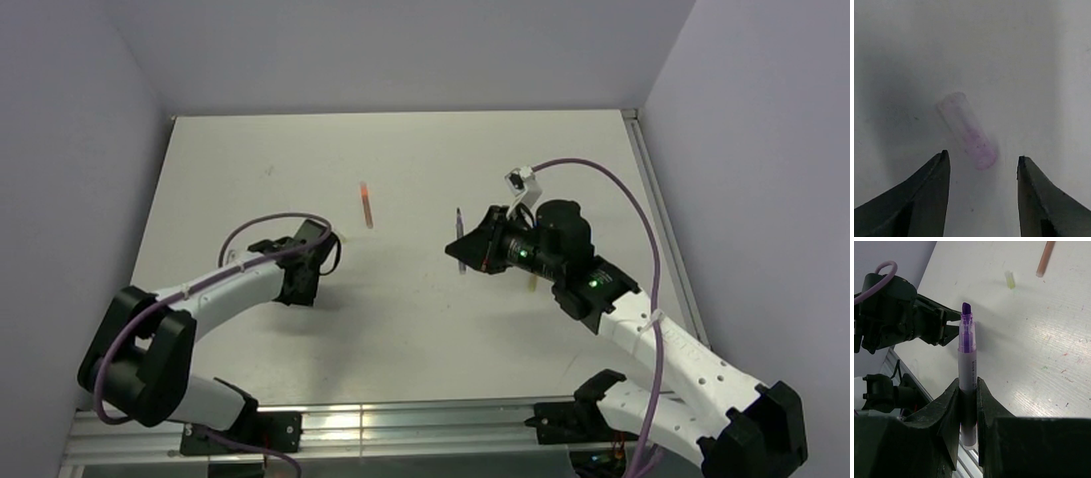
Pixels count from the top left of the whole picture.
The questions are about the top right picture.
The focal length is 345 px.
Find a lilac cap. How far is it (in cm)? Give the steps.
Position in the image: (967, 132)
Edge pixels: (955, 139), (979, 124)
Size in the image = √((979 − 955)² + (139 − 124)²) = 28 px
True size ≈ 1.3 cm
Distance from the camera = focal length × true size / size in the image = 345 × 1.3 / 28 = 16.0 cm
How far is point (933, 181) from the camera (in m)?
0.110
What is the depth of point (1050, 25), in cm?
15.7
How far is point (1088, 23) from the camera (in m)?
0.164
